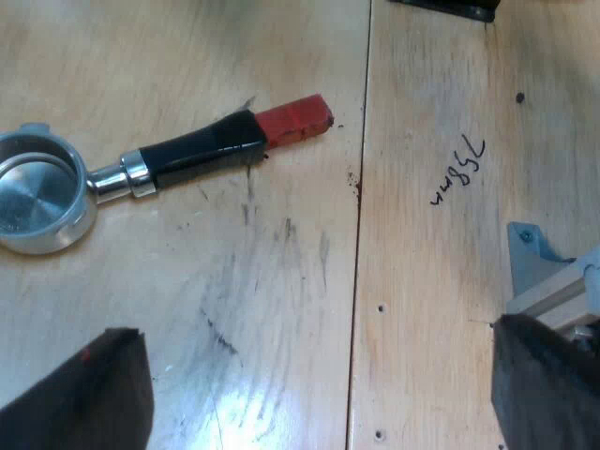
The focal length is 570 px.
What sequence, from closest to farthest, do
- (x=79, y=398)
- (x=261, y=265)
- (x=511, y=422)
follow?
(x=79, y=398) → (x=511, y=422) → (x=261, y=265)

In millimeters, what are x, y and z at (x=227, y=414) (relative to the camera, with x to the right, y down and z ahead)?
(-41, 90, 293)

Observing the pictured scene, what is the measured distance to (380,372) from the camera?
318 millimetres

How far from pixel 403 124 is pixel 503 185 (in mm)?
80

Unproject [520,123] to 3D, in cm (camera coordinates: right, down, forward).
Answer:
(15.4, -8.4, 41.3)

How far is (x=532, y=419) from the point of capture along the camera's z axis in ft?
0.338

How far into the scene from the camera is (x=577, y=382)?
88 mm

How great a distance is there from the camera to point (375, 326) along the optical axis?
0.328 metres

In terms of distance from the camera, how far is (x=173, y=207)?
0.335 metres

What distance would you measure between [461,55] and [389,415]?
0.895ft

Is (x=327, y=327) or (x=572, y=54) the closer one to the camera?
(x=327, y=327)

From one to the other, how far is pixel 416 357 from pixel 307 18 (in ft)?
0.836

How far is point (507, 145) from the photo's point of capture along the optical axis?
1.320 feet

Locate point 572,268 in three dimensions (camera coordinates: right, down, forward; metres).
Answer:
(0.134, 0.015, 0.289)

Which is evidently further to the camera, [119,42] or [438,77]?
[438,77]

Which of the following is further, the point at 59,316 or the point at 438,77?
the point at 438,77

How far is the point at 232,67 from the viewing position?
1.267 feet

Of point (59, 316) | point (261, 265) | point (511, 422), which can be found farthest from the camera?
point (261, 265)

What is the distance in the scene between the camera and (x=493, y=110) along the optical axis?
0.414 meters

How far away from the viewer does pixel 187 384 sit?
0.296 meters

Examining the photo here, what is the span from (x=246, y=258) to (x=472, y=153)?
177mm

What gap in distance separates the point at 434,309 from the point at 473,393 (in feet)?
0.168

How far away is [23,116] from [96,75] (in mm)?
51
